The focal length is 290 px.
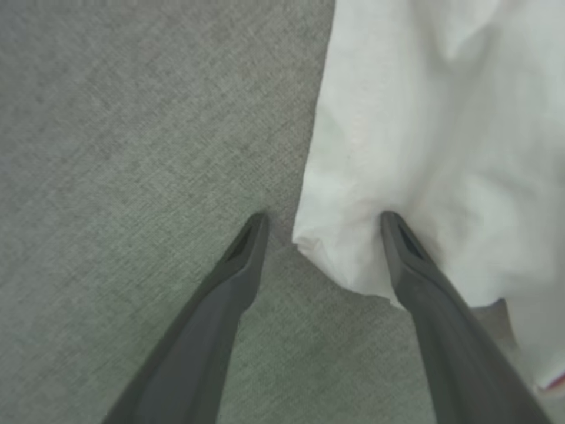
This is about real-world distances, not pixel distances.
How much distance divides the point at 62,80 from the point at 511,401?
0.429ft

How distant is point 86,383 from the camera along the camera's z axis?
0.354 feet

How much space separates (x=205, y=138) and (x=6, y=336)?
10.1 centimetres

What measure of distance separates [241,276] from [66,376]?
0.084 meters

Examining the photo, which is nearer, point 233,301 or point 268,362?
point 233,301

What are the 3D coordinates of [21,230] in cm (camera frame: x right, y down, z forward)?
(-8.2, 0.6, 9.6)

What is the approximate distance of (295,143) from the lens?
83mm

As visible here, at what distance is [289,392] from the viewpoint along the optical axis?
10.2cm

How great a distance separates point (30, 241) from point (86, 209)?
24 millimetres

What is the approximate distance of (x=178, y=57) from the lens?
0.265 feet

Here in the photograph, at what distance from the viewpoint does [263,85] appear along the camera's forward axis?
82mm

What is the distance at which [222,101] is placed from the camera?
0.275ft

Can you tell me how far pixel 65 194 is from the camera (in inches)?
3.62

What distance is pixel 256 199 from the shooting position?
8.7 centimetres

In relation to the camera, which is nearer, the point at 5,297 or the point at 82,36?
the point at 82,36

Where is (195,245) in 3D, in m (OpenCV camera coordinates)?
(-0.027, 0.010, 0.093)

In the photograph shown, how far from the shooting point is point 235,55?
3.16 inches

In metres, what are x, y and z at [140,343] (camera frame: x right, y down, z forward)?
(-0.047, 0.044, 0.101)

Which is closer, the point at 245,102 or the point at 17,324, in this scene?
the point at 245,102

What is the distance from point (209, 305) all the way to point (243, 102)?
0.055 m

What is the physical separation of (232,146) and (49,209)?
0.197 feet
